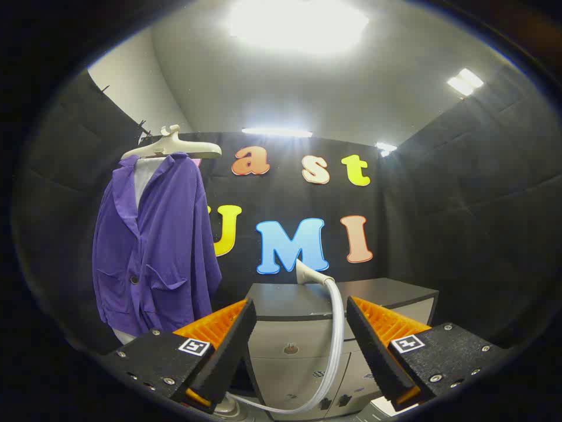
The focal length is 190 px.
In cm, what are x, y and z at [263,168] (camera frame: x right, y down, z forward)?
(-10.5, -28.9, 111.2)

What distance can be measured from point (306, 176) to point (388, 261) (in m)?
0.73

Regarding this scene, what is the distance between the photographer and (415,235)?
0.81 meters

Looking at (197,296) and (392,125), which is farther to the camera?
(392,125)

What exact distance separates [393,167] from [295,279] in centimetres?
96.9

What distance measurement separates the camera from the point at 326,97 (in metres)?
2.18

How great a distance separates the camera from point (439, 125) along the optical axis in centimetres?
66.6

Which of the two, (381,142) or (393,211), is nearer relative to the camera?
(393,211)

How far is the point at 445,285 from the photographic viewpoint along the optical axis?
0.56 meters

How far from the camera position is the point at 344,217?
1.01 metres

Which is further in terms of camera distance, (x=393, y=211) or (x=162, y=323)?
(x=393, y=211)

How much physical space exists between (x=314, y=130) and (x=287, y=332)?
3304mm

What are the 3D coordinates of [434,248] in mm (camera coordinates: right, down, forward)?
(727, 201, 682)

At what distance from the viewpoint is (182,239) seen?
40.8cm

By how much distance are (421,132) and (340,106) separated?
1.95 m

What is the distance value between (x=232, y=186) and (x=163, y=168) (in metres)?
0.61

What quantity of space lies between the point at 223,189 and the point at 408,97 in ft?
9.19

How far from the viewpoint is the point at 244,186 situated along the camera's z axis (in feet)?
3.45

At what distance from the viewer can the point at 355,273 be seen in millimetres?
884

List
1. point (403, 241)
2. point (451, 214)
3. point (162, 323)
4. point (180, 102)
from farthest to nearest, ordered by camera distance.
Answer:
point (180, 102), point (403, 241), point (451, 214), point (162, 323)

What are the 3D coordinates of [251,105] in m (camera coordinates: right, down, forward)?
(-0.477, -1.796, 2.424)

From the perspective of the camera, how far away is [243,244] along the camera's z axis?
913 millimetres

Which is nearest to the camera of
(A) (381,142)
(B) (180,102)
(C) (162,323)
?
(C) (162,323)
